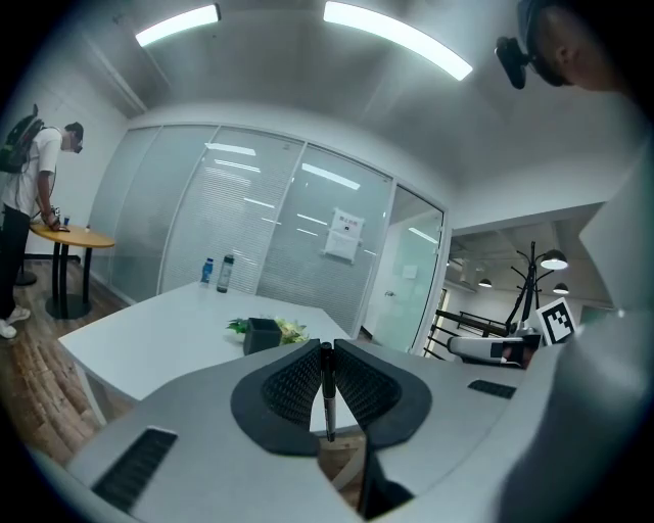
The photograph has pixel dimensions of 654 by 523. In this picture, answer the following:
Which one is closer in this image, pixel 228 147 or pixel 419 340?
pixel 228 147

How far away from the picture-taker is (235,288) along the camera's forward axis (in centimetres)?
133.6

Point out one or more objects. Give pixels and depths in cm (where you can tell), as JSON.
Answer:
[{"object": "pen holder", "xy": [263, 336], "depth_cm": 39.9}, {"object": "thin dark marker", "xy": [327, 393]}]

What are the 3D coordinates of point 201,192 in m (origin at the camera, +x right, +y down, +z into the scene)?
(-1.340, -0.750, 1.288)

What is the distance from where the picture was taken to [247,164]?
1.395 m

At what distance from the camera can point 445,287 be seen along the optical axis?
4.090 m

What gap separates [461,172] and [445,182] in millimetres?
529

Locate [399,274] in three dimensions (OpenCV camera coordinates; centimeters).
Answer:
(107.1, 17.2, 220.3)

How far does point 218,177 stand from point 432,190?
2.752 metres

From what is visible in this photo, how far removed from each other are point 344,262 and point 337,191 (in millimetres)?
769

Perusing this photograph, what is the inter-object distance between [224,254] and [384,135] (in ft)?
8.312

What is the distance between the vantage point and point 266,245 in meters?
1.411

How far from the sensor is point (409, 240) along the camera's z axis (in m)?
2.179

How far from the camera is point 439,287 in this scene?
1798mm

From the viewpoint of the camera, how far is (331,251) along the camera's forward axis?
1550mm

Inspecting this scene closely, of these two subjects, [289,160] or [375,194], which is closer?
[289,160]

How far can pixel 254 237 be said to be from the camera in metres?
1.393

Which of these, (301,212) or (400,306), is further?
(400,306)
